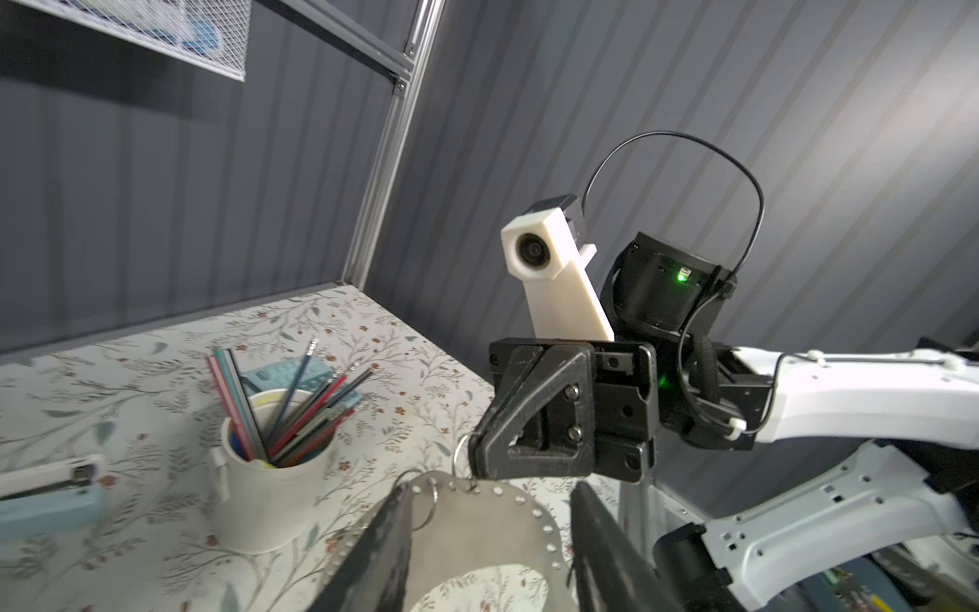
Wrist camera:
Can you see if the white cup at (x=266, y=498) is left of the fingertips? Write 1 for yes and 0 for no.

1

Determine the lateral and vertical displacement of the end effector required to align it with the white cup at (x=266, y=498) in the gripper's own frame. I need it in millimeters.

193 millimeters to the left; 188 millimeters down

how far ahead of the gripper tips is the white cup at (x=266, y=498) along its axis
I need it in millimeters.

140 millimeters

